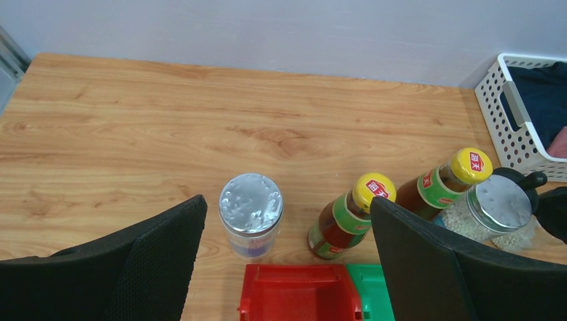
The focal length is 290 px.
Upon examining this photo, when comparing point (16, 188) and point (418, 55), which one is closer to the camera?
point (16, 188)

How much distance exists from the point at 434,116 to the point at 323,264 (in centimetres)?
34.5

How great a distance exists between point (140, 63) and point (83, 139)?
0.17 m

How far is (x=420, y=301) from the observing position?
94mm

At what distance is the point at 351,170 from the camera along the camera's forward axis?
17.67 inches

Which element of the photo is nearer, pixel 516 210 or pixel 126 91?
pixel 516 210

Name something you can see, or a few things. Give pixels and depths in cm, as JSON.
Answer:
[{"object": "jar", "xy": [251, 214], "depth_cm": 25.0}]

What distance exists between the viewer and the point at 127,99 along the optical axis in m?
0.47

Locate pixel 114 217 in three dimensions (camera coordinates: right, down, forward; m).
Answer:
(-0.231, 0.071, 0.380)

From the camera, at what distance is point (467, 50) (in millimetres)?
483

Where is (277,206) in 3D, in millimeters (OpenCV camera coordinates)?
(-10, 38, 256)

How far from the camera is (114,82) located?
478 millimetres

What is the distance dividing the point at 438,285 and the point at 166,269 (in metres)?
0.09

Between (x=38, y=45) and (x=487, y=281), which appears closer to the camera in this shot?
(x=487, y=281)

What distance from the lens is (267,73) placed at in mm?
521

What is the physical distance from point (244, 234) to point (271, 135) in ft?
0.79

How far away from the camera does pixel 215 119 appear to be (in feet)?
1.53

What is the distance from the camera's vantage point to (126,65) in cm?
49.8
